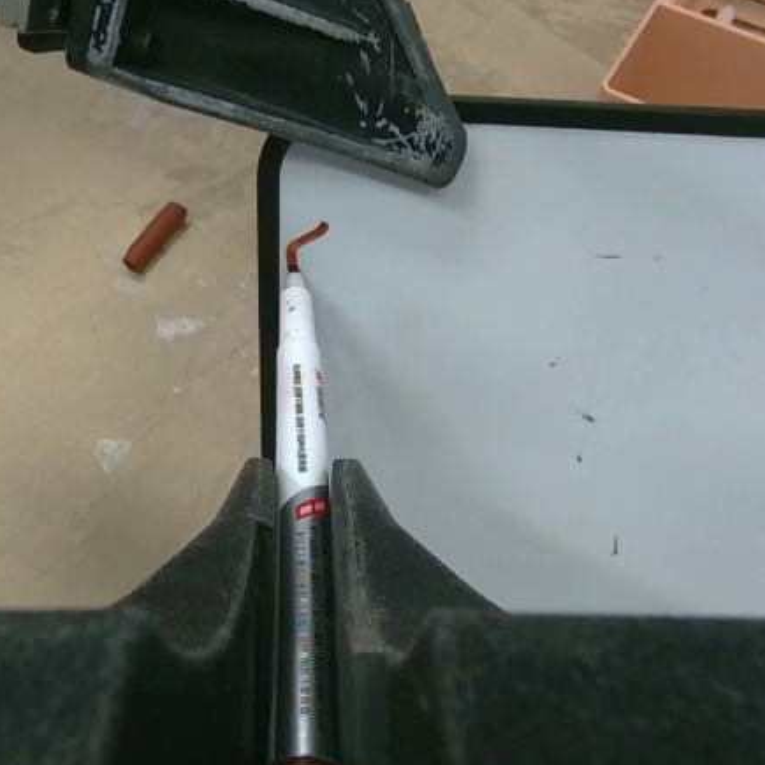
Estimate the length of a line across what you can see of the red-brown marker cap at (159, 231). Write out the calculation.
True size ≈ 4.3 cm
Endpoints: (129, 268), (181, 206)
Apparent size = sqrt((181 - 129)^2 + (268 - 206)^2) = 81 px
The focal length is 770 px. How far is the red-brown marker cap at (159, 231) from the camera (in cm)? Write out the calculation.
Depth = focal length * true size / apparent size = 770 * 4.3 / 81 = 40.9 cm
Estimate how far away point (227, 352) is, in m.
0.37
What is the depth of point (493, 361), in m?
0.20
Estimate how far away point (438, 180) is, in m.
0.17
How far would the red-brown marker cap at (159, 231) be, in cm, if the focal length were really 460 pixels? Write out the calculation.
Depth = focal length * true size / apparent size = 460 * 4.3 / 81 = 24.4 cm
